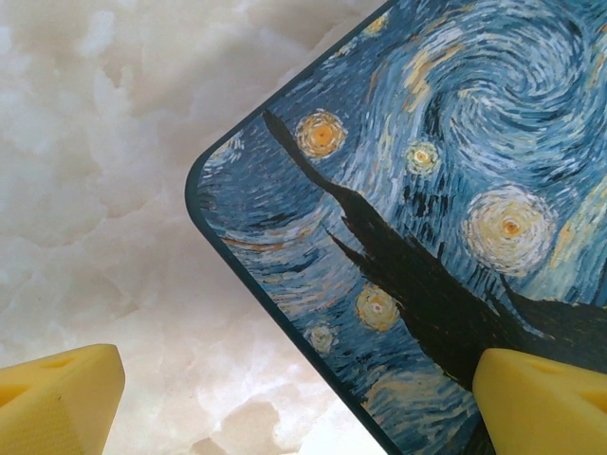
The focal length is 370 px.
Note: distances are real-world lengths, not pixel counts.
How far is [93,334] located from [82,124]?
0.325 feet

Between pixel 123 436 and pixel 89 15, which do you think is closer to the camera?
pixel 123 436

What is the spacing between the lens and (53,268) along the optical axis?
171mm

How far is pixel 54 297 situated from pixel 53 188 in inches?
2.01

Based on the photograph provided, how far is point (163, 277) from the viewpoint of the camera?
0.557ft

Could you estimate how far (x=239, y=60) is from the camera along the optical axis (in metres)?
0.180

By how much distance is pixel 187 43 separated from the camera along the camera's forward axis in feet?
0.595

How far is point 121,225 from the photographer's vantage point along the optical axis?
173 mm

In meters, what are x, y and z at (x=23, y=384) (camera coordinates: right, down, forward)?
(-0.052, 0.029, 0.071)

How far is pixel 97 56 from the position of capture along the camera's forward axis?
7.13 inches

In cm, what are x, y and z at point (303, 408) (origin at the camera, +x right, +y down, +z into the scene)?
(0.3, 7.8, 16.3)

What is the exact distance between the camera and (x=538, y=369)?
7.9 cm

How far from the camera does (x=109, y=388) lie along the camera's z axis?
0.292 feet

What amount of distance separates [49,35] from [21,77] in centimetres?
2.5

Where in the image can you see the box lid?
(427, 190)

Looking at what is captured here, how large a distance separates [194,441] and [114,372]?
0.300 feet
